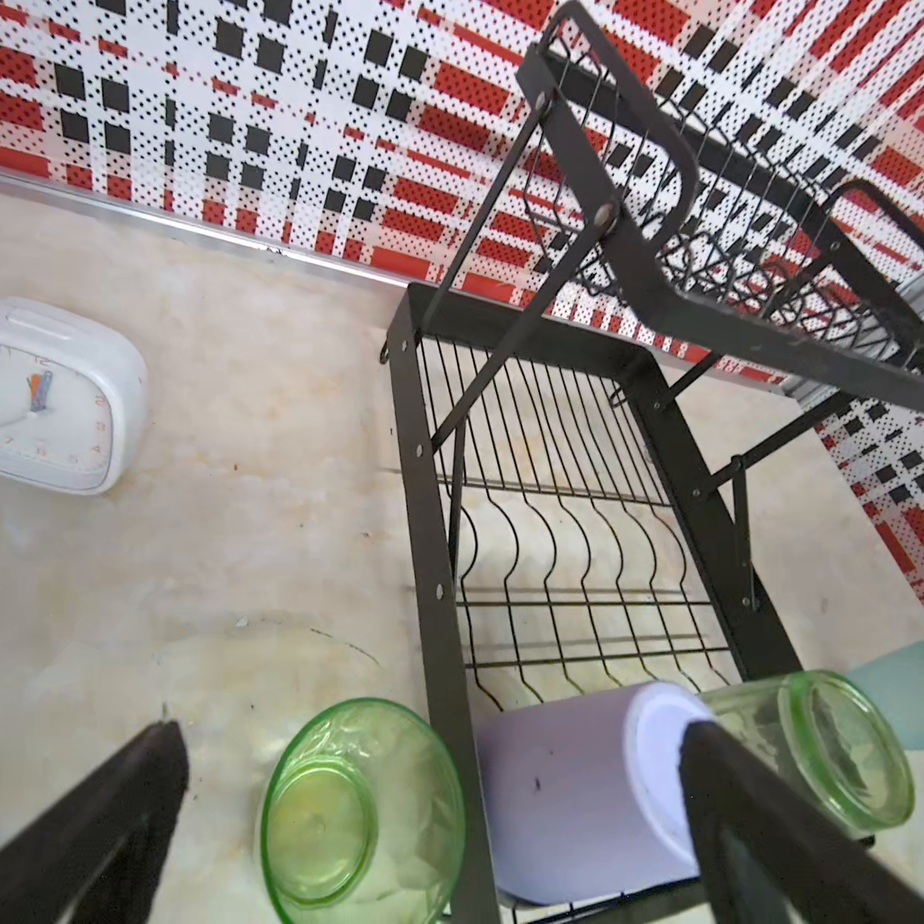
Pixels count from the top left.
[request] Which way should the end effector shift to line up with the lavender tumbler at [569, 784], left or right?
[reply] Right
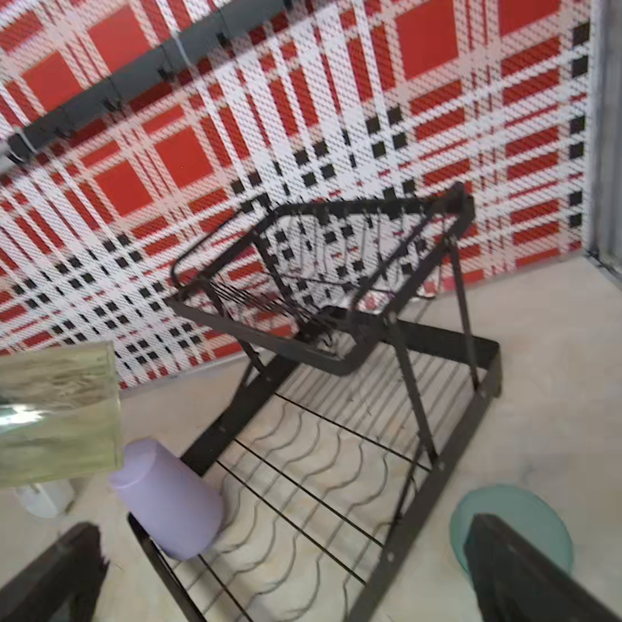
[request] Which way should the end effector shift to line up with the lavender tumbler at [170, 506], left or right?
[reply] Left
